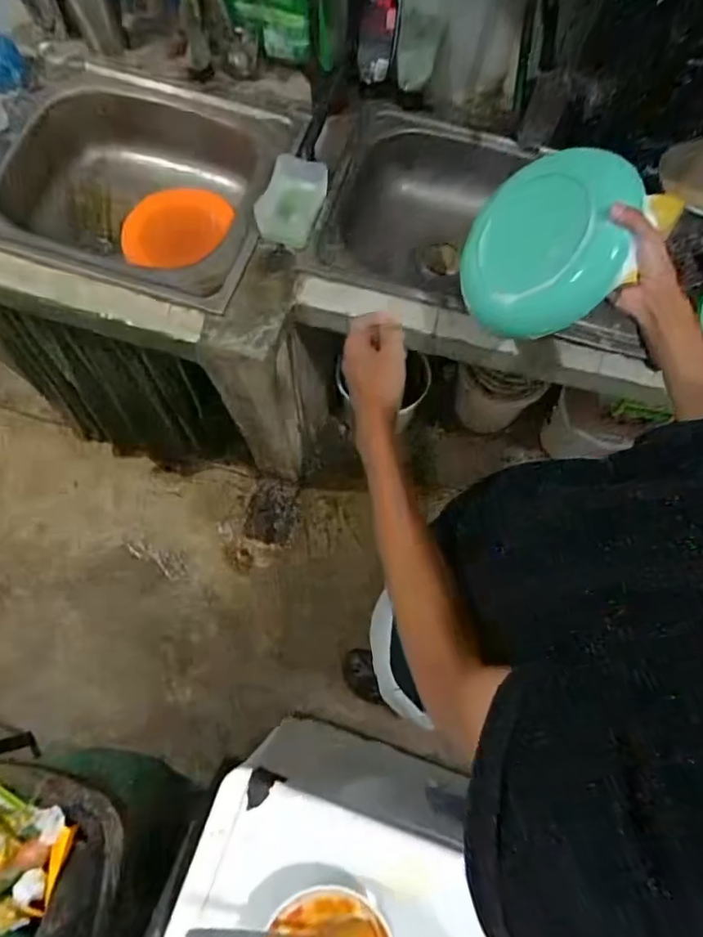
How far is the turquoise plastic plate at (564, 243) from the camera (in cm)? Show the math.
Edge pixels: (552, 152), (552, 334)
Actual size ≈ 21.9 cm
Apparent size = 334 − 152 = 182 px
Focal length ≈ 550 px
Depth = focal length × actual size / apparent size = 550 × 21.9 / 182 = 66.2 cm
